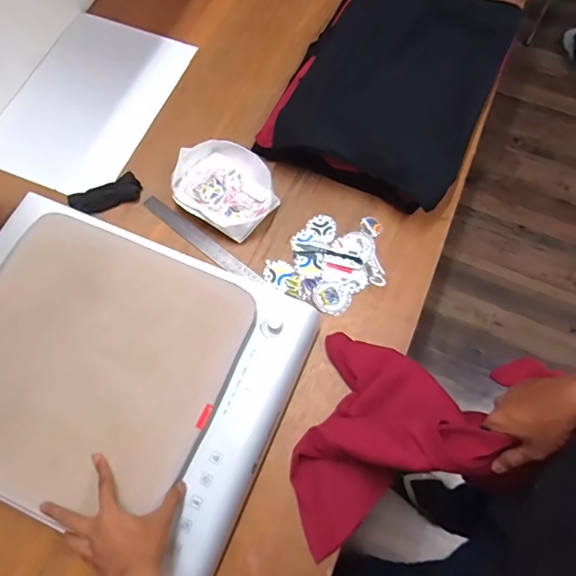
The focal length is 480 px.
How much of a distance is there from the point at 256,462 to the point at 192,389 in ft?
0.46

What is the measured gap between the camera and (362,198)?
88.4 cm

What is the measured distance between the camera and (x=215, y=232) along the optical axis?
843mm

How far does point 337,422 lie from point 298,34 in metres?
0.82

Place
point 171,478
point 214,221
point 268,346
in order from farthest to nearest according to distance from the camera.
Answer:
point 214,221
point 268,346
point 171,478

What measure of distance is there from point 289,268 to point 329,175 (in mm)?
193

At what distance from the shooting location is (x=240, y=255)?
33.31 inches

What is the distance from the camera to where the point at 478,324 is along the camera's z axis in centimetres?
164.2

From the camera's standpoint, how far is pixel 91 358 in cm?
68.2

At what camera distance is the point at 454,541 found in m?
1.39

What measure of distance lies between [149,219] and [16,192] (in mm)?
274

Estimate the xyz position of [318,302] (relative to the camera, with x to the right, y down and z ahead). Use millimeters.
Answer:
(52, 25, 814)

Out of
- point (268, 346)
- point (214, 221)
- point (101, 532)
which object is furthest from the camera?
point (214, 221)

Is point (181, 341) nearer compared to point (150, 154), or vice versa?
point (181, 341)

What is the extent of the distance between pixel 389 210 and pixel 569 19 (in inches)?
76.20

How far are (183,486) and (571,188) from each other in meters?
1.86

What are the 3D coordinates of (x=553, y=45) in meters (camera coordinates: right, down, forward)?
(1.180, -1.079, 2.117)

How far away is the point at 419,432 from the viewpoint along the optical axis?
634 mm

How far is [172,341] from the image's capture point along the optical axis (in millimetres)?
700

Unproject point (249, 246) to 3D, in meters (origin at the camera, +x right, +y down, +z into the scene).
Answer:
(-0.069, -0.075, 0.851)

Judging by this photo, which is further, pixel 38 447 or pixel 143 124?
pixel 143 124

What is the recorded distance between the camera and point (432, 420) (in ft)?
2.09

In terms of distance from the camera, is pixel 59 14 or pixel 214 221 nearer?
pixel 214 221
